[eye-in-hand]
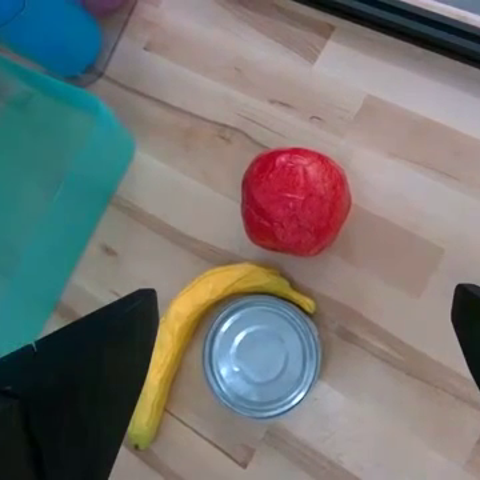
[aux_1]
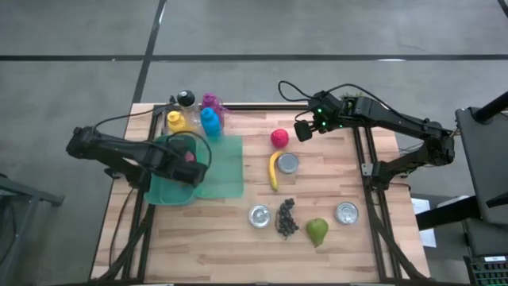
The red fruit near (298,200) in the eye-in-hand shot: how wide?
Approximately 2.9 in.
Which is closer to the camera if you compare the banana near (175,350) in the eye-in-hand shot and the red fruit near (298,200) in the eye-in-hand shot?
The red fruit.
